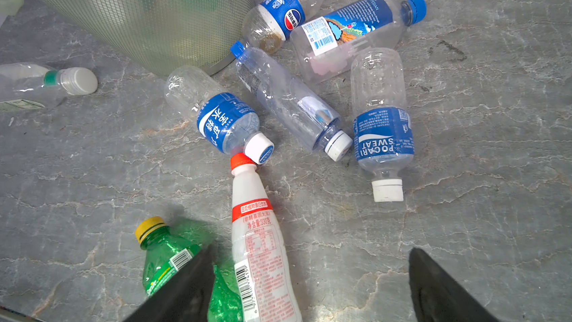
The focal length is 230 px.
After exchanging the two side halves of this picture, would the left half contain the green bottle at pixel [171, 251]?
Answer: no
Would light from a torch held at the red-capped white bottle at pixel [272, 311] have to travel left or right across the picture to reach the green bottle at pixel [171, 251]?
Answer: left
